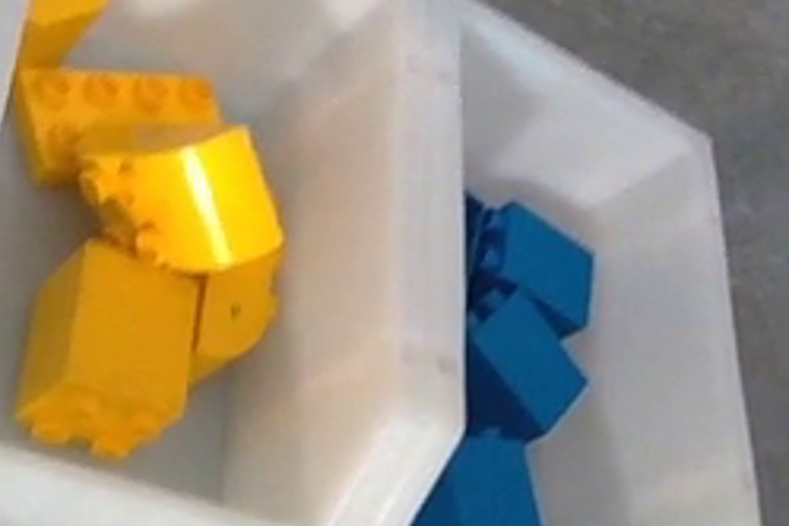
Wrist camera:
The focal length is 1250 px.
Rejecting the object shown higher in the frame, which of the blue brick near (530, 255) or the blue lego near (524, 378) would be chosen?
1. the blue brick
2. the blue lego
2
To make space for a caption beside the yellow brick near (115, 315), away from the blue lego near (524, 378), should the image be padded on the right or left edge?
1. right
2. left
2
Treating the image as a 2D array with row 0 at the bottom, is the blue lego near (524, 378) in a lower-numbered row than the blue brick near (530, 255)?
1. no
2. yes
2
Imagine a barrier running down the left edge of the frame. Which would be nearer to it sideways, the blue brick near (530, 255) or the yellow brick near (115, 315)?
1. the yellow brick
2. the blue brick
1
